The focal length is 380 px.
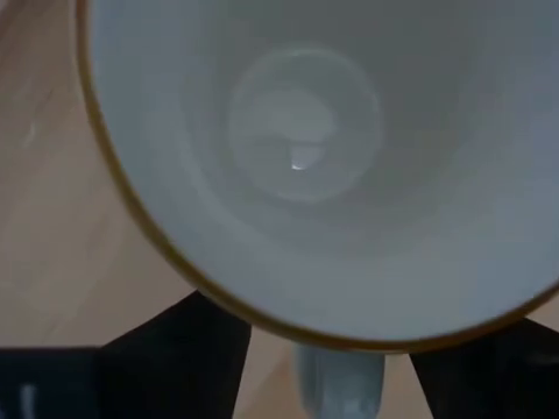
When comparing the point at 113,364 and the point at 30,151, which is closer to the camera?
the point at 113,364

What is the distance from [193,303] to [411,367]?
15.7 cm

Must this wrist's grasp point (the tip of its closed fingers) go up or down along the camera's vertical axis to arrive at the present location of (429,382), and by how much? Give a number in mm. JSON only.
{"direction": "down", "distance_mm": 20}

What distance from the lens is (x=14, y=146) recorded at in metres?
0.16

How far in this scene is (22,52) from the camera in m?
0.16

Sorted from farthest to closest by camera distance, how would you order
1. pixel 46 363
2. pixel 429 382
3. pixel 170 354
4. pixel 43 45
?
pixel 43 45, pixel 429 382, pixel 170 354, pixel 46 363

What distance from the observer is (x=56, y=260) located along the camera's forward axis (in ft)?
0.55

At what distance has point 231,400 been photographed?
0.08m

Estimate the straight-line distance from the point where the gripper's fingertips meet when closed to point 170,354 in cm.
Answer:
6.0

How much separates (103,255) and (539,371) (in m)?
0.17

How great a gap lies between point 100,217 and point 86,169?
0.02 meters

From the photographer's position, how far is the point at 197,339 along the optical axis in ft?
0.21

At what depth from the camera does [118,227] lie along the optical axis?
169mm

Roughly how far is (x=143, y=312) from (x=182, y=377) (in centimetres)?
13.0

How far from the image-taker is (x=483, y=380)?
2.48 inches

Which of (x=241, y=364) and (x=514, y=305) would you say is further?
(x=241, y=364)

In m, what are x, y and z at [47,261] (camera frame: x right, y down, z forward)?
(-0.102, 0.023, 0.167)

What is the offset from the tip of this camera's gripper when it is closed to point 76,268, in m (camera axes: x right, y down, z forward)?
(-0.104, 0.006, 0.060)

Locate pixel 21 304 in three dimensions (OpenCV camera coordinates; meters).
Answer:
(-0.114, 0.042, 0.169)

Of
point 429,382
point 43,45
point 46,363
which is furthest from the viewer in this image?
point 43,45

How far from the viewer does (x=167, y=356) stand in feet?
0.19

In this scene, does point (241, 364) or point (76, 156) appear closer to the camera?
point (241, 364)

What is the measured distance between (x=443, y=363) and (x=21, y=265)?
172 millimetres

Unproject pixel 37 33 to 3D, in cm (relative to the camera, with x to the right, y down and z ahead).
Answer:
(-9.7, -7.1, 15.5)

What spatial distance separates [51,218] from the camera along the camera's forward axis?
16.5 centimetres

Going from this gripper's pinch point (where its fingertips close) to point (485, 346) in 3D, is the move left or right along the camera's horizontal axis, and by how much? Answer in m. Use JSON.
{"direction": "right", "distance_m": 0.022}
